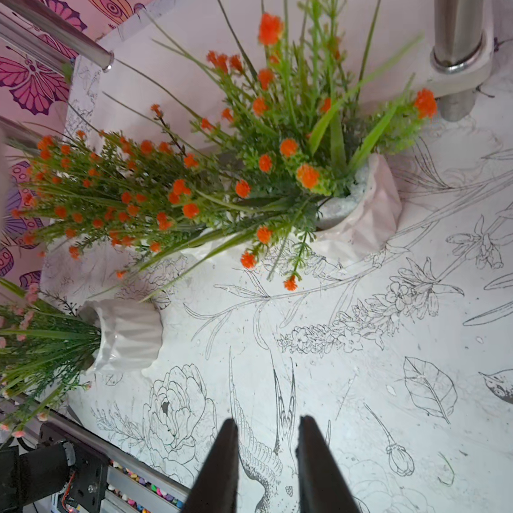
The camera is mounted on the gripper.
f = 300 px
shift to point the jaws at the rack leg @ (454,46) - right: 115 mm; up: 116 mm
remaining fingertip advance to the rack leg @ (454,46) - 161 mm
